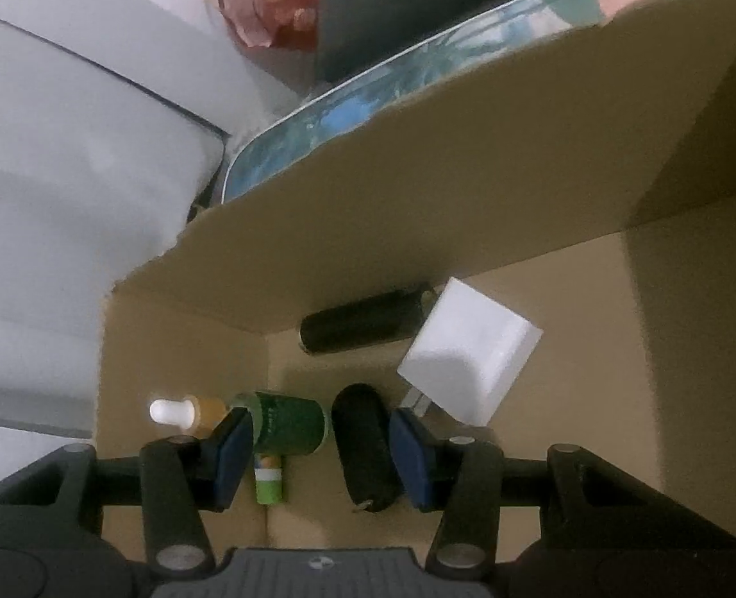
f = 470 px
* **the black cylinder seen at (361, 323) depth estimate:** 0.22 m
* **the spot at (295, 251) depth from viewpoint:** 0.19 m
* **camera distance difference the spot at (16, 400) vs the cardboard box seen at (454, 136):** 0.59 m
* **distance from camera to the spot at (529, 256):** 0.19 m
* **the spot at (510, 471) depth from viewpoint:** 0.09 m
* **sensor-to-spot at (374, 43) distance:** 0.38 m
